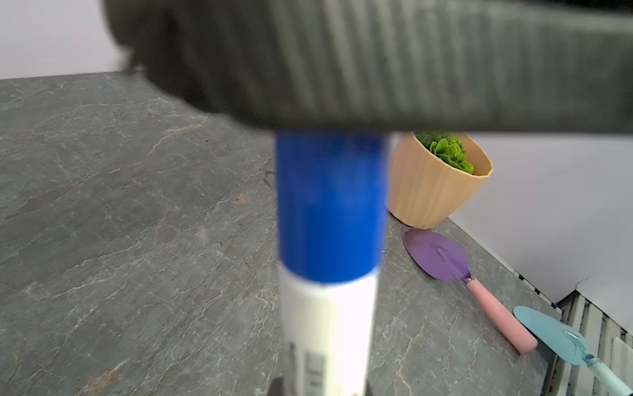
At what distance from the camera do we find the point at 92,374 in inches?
10.49

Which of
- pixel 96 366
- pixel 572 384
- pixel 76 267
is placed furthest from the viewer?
pixel 572 384

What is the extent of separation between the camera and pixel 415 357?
1.256ft

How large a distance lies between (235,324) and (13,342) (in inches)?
6.66

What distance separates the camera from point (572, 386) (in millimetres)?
434

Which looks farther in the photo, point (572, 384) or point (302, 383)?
point (572, 384)

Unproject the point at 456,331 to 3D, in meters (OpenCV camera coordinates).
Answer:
(0.170, 0.151, 0.428)

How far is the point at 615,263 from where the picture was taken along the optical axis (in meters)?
0.54

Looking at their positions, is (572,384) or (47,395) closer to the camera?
(47,395)

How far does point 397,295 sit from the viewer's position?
0.43 meters

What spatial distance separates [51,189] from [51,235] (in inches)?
2.35

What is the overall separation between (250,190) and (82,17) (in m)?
0.33

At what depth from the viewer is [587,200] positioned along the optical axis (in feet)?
1.75

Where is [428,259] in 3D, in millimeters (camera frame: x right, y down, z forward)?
(153, 79, 483)

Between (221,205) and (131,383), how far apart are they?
8.14 inches

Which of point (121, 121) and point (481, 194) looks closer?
point (121, 121)

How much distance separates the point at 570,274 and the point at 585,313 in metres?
0.06

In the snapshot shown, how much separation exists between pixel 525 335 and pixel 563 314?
0.630 ft

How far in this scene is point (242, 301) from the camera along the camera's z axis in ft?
1.16

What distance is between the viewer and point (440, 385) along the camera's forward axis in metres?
0.37

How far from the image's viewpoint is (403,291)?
44.3cm

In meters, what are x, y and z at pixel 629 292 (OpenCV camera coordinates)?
(0.481, 0.136, 0.546)

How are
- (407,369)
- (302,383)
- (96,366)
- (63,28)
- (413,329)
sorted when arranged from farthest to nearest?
(63,28)
(413,329)
(407,369)
(96,366)
(302,383)
